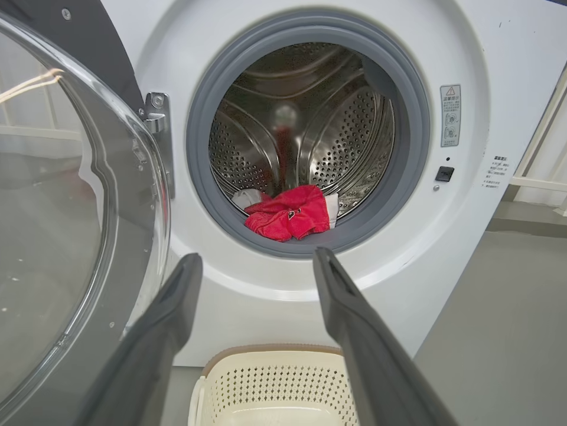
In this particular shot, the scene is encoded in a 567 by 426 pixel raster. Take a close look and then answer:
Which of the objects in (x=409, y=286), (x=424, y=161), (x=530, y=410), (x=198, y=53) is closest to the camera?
(x=198, y=53)

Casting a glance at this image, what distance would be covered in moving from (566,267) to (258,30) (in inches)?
52.89

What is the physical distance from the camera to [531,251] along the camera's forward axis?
1.112m

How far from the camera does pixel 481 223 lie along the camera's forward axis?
42.6cm

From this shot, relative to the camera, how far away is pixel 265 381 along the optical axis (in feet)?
1.625

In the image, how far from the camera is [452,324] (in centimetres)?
74.9

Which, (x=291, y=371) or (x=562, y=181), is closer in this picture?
(x=291, y=371)

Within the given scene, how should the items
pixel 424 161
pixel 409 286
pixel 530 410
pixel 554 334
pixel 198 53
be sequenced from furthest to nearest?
pixel 554 334, pixel 530 410, pixel 409 286, pixel 424 161, pixel 198 53

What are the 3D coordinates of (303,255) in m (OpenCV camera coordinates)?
(0.029, 0.066, 0.448)

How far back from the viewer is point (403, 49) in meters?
0.317

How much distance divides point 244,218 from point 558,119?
1378mm

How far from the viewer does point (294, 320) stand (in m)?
0.488

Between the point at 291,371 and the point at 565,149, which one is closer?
the point at 291,371

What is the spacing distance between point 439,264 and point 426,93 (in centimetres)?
25.6

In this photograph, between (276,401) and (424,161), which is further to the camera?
(276,401)

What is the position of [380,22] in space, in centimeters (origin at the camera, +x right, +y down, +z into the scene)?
(10.1, -19.8, 29.7)

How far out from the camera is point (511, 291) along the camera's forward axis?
903mm

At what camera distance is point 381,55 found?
313 mm

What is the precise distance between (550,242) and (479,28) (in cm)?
126.0

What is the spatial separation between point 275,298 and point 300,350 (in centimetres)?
10.1

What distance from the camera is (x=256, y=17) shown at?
0.281 meters

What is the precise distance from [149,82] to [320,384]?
53.7cm

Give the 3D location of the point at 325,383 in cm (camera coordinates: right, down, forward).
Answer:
(7.2, 29.8, 51.4)
